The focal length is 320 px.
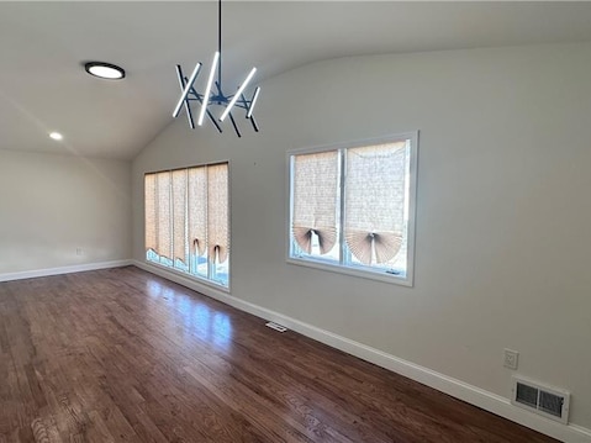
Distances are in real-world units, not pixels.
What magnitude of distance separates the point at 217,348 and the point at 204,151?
2.90m

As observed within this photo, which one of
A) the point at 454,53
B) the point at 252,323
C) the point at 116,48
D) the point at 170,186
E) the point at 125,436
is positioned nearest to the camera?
the point at 125,436

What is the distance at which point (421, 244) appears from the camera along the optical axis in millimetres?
2543

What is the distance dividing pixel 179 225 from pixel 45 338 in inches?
101

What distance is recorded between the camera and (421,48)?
96.1 inches

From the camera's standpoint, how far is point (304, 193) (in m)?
3.44

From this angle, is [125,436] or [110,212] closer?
[125,436]

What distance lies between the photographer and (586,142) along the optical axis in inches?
73.8

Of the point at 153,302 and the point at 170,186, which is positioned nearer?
the point at 153,302

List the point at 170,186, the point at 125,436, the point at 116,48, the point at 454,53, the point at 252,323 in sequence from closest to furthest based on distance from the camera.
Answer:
the point at 125,436 → the point at 454,53 → the point at 116,48 → the point at 252,323 → the point at 170,186

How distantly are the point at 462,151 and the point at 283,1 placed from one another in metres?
1.63

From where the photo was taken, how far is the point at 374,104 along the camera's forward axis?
2805mm

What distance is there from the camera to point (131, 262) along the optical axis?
6993 millimetres

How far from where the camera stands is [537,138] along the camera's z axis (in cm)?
203

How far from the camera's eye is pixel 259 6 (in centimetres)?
220

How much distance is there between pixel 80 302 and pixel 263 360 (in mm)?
3134

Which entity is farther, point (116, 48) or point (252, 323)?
point (252, 323)

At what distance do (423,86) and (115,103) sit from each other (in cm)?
404

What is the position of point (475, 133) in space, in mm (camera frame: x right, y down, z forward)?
(1287, -626, 2268)

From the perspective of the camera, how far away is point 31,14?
7.92ft

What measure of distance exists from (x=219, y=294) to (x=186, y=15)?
3442 millimetres

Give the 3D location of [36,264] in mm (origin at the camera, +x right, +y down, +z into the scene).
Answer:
(-4835, 806, 5864)

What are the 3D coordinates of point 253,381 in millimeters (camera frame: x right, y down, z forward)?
(-340, 1297, 2552)
